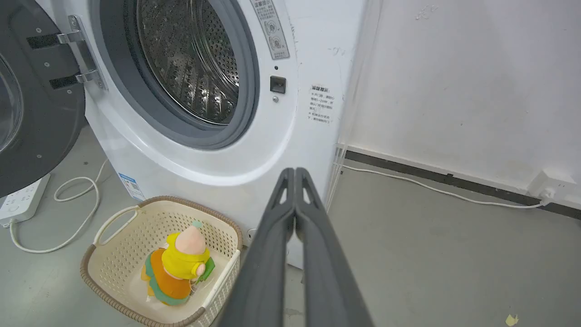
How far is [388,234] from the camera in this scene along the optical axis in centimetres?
67.7

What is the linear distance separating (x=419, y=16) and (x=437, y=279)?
719mm

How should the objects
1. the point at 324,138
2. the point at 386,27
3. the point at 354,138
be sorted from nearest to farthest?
the point at 324,138 → the point at 386,27 → the point at 354,138

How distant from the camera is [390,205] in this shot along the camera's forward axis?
765 millimetres

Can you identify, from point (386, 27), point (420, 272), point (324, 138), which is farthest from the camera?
point (386, 27)

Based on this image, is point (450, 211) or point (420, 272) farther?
point (450, 211)

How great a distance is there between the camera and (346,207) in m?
0.755

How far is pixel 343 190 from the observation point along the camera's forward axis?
816 millimetres

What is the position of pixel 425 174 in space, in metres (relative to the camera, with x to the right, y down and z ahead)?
(0.524, 0.048, 0.842)

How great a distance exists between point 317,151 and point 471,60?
61.8cm

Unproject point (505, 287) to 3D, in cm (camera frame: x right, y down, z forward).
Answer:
(57.2, 33.4, 55.2)

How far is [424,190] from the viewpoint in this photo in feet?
2.682

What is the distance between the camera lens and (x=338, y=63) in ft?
0.810

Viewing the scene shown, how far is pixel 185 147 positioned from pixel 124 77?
7.14 inches

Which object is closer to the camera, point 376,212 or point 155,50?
point 155,50

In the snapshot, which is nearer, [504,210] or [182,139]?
[182,139]

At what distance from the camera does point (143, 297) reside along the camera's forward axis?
20.16 inches

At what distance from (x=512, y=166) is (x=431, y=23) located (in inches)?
21.71

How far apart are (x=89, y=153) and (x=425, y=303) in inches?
52.51

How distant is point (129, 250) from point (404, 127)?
0.911 meters

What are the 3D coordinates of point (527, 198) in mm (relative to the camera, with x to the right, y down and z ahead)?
(839, 131, 740)

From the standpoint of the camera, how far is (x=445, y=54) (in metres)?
0.625

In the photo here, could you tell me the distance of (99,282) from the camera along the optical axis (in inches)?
16.86
